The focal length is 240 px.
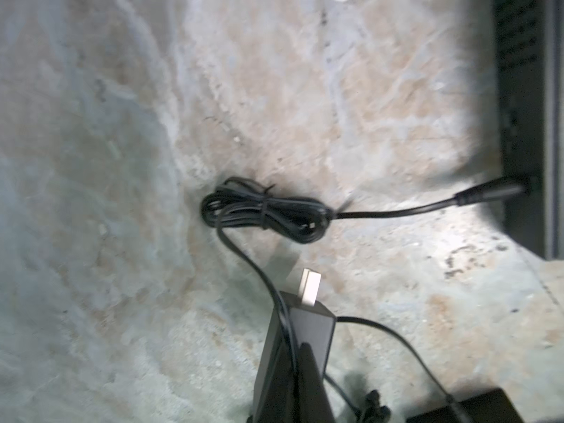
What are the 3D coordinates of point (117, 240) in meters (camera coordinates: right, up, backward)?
(-0.110, -0.019, -0.165)

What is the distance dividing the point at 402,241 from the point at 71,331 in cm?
26.6

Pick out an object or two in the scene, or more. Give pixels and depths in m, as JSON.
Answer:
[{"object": "black power adapter", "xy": [303, 321], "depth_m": 0.103}]

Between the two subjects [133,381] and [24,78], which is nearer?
[24,78]

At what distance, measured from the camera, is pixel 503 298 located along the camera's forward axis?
124 millimetres

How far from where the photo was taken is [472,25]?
0.094 metres

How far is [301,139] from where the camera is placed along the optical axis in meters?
0.121

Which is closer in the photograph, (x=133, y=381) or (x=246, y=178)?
(x=246, y=178)

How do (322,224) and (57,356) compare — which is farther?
(57,356)

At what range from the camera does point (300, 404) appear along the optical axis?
6.3 cm

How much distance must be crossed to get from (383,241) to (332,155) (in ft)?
0.171

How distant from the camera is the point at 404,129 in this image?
0.110 m

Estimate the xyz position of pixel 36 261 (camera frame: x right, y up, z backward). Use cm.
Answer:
(-18.5, -3.5, -18.7)

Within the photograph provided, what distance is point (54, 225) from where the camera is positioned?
0.172 meters

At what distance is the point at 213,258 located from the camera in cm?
15.4

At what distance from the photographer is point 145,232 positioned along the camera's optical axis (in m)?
0.158

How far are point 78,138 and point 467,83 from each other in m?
0.206

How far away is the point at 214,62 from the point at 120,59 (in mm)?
51
